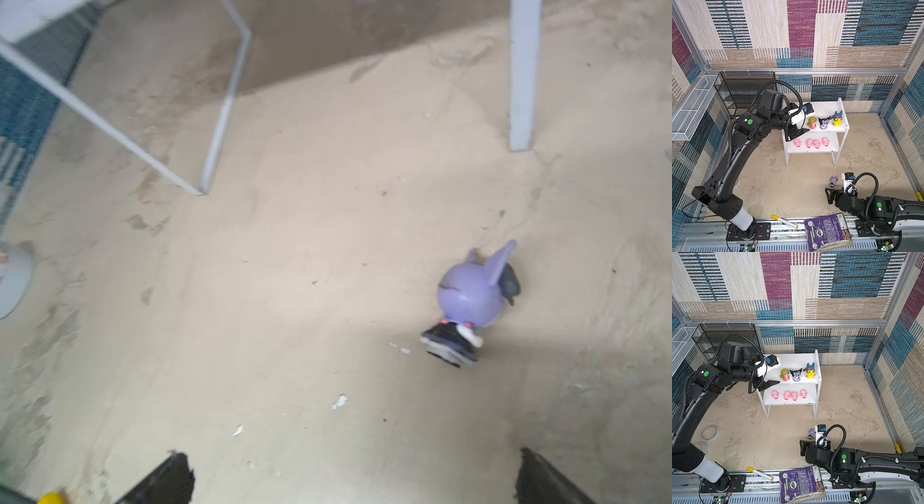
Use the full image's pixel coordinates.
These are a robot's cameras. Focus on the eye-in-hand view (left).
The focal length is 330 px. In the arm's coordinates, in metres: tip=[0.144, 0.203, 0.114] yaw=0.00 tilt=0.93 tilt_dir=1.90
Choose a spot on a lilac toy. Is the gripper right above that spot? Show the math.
Lilac toy: at (471, 293)
Spot straight below the gripper: (428, 456)
Error right in the picture ≈ 0.035 m
Error up in the picture ≈ 0.071 m
Picture right, in the arm's axes = (cos(yaw), sin(yaw)) = (cos(0.00), sin(0.00)) = (1.000, 0.000)
Picture up, in the arm's axes = (-sin(yaw), cos(yaw)) = (0.000, 1.000)
Move = error right · picture right + error up · picture up = 0.035 · (1.000, 0.000) + 0.071 · (0.000, 1.000) = (0.035, 0.071) m
Target = tip + move = (0.144, 0.203) + (0.035, 0.071) = (0.179, 0.274) m
Distance to move = √(0.035² + 0.071²) = 0.079 m
Lined up (within 0.02 m)? 0.079 ≥ 0.02, so no
